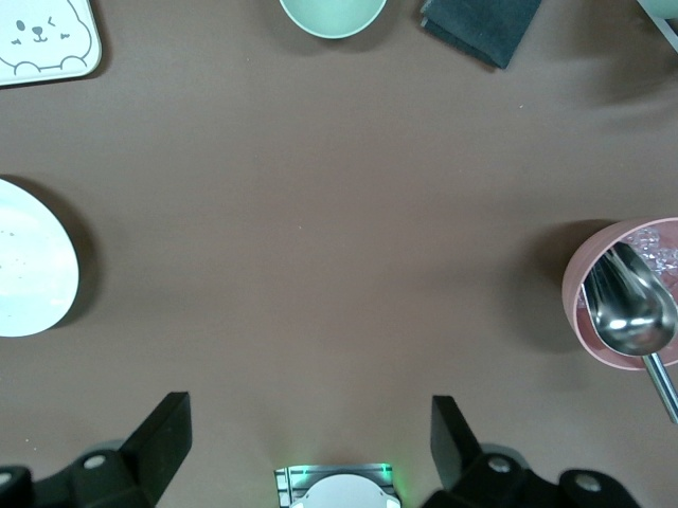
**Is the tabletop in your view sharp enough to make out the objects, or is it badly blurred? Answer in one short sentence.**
The image is sharp enough to make out the objects clearly.

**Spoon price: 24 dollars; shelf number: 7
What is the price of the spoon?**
24 dollars

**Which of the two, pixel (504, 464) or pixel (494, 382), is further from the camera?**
pixel (494, 382)

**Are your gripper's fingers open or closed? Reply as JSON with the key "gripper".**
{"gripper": "open"}

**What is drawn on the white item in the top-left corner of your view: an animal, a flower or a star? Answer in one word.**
Animal

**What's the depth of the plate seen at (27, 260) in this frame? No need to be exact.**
22 in

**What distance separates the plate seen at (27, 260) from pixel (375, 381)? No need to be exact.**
20 in

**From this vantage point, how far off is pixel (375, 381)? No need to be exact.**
24 in

